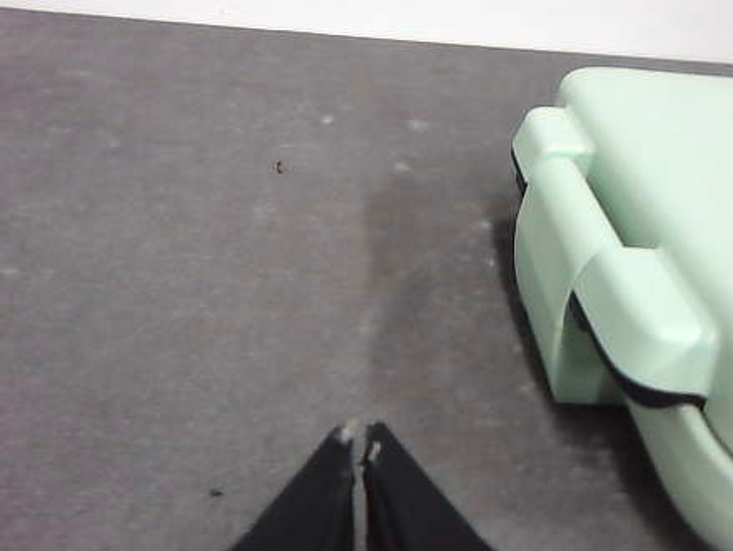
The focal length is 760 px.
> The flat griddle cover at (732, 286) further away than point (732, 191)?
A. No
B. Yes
A
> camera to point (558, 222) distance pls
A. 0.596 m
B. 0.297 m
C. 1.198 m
B
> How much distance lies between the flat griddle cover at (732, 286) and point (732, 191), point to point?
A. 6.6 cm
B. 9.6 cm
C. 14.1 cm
A
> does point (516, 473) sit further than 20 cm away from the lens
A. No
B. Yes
B
